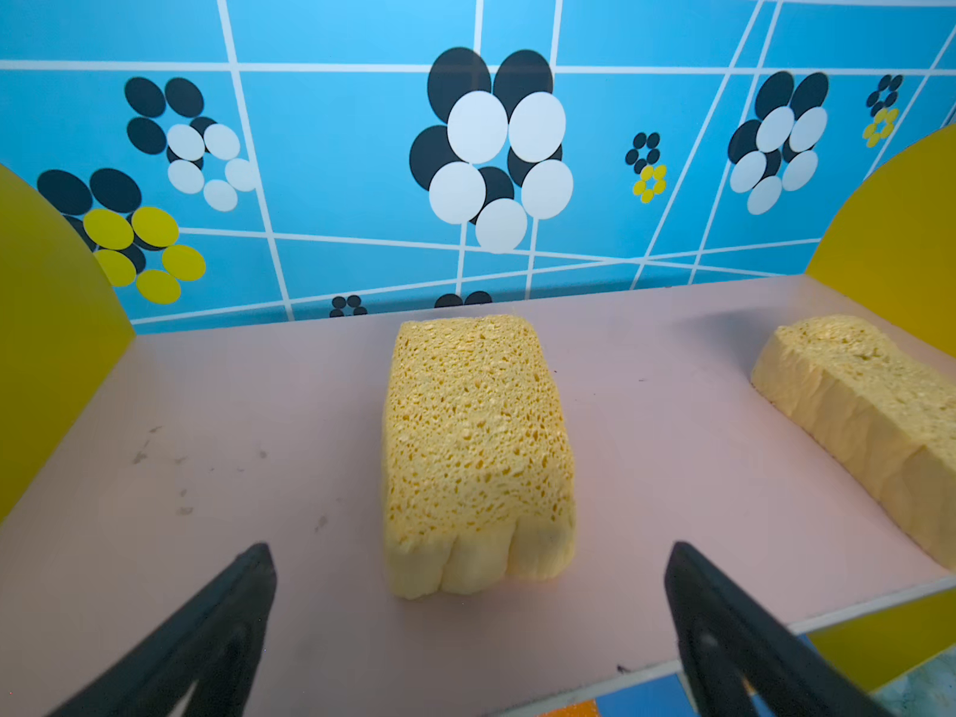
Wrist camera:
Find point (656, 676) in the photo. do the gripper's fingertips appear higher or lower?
higher
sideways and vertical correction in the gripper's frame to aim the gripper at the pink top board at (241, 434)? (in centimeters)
left 10.5 and down 3.7
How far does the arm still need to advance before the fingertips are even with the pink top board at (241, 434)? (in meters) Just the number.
0.089
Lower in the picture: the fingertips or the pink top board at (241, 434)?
the fingertips
